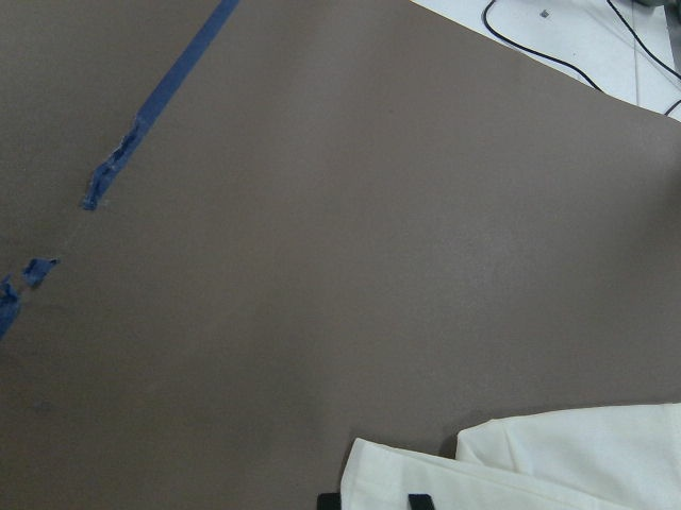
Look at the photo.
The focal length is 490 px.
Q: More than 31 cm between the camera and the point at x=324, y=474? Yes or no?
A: no
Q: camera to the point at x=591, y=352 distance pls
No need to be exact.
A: ~27 cm
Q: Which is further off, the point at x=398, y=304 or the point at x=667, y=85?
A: the point at x=667, y=85
